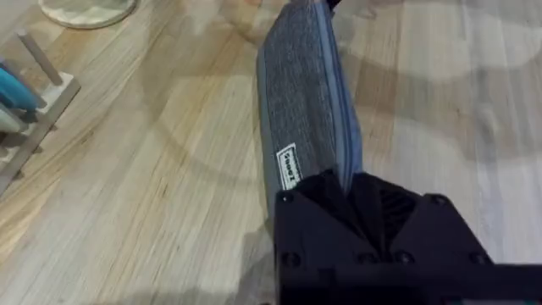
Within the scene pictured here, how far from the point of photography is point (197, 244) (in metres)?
0.243

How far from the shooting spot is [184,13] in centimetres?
36.5

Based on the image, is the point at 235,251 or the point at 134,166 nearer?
the point at 235,251

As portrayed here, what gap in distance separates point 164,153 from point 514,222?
332 millimetres

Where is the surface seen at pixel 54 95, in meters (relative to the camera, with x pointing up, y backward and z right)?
(0.053, -0.272, -0.189)

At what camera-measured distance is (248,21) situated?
1.227 feet

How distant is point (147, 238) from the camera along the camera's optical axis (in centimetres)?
24.1

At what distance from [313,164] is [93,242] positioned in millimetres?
176

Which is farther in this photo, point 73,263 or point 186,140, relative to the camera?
point 186,140

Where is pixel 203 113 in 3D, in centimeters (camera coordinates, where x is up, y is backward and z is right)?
(4.2, -30.3, -6.4)

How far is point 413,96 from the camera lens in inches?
13.86

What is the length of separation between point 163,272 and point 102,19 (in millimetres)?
274

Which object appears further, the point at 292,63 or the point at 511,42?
the point at 511,42

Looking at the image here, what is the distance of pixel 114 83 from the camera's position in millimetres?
305

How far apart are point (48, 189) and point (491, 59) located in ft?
1.695

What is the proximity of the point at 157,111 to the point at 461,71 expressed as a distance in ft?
1.193

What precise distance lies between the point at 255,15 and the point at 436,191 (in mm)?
286

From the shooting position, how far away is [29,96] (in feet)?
0.751

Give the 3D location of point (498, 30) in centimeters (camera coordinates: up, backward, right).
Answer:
(17.7, -43.6, 32.5)

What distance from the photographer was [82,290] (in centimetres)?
21.8

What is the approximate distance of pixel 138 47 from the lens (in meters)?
0.331

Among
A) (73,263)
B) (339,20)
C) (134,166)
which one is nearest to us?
(73,263)

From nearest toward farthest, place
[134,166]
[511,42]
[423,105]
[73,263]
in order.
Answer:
1. [73,263]
2. [134,166]
3. [423,105]
4. [511,42]
